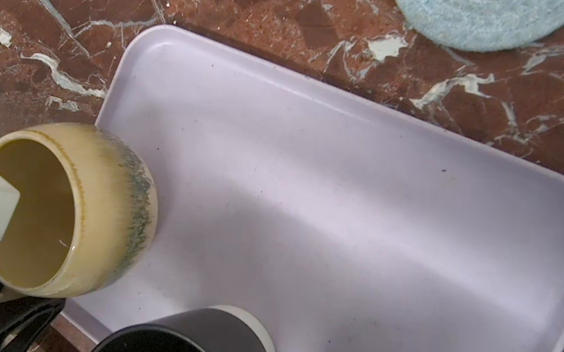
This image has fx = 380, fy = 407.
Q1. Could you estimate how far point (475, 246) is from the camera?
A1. 23.5 cm

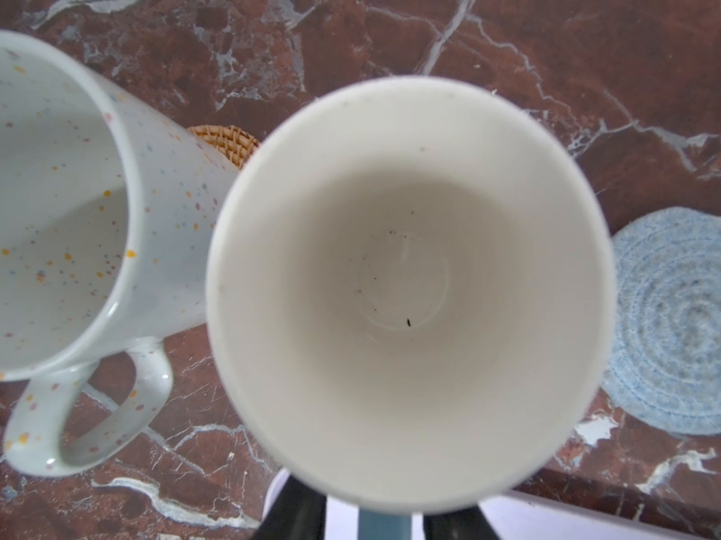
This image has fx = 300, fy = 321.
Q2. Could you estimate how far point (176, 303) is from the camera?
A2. 10.5 cm

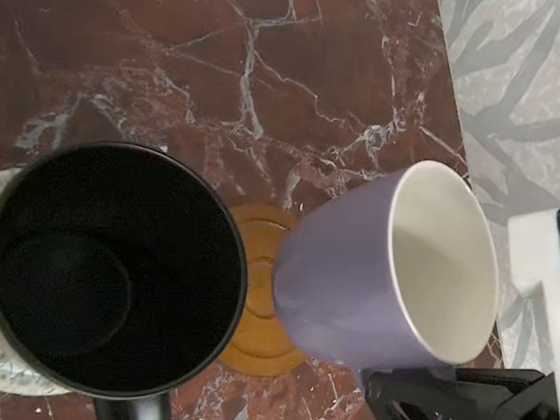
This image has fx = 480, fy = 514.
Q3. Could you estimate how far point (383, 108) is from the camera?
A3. 46.6 cm

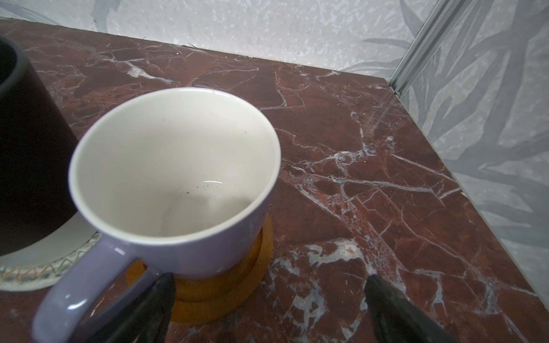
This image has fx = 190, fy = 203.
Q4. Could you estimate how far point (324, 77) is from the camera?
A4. 35.8 cm

